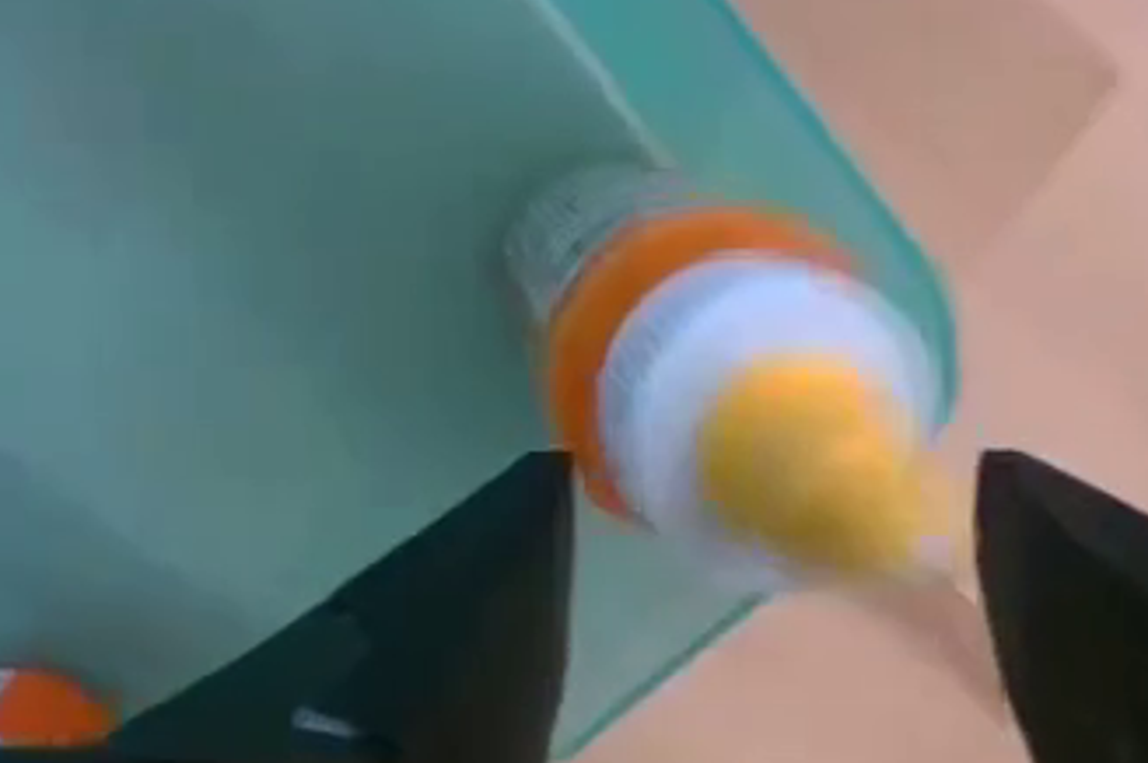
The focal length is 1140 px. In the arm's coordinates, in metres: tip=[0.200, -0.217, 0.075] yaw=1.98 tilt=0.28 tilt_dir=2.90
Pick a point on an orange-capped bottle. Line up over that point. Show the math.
Orange-capped bottle: at (715, 393)
Going straight down, the gripper lands at: (804, 517)
Error right in the picture ≈ -0.011 m
Error up in the picture ≈ 0.015 m
Picture right, in the arm's axes = (cos(yaw), sin(yaw)) = (cos(1.98), sin(1.98)) = (-0.398, 0.917)
Picture up, in the arm's axes = (-sin(yaw), cos(yaw)) = (-0.917, -0.398)
Move = error right × picture right + error up × picture up = -0.011 × (-0.398, 0.917) + 0.015 × (-0.917, -0.398) = (-0.009, -0.016) m
Goal = tip + move = (0.200, -0.217) + (-0.009, -0.016) = (0.191, -0.233) m
Length of the move = √((-0.009)² + (-0.016)²) = 0.018 m
Lined up before moving (within 0.02 m)? 0.018 < 0.02, so yes
